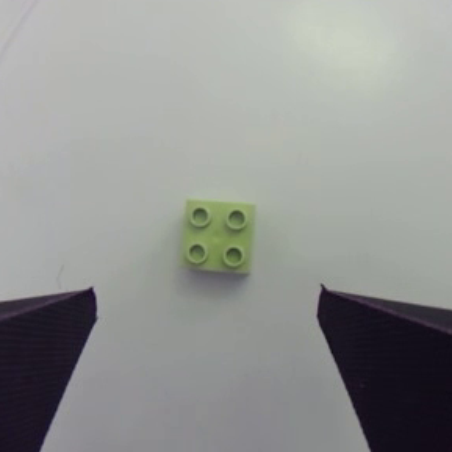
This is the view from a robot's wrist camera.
From the lens, the lime-green duplo brick is about 16 cm away.
The physical width of the lime-green duplo brick comes out to 3 cm.
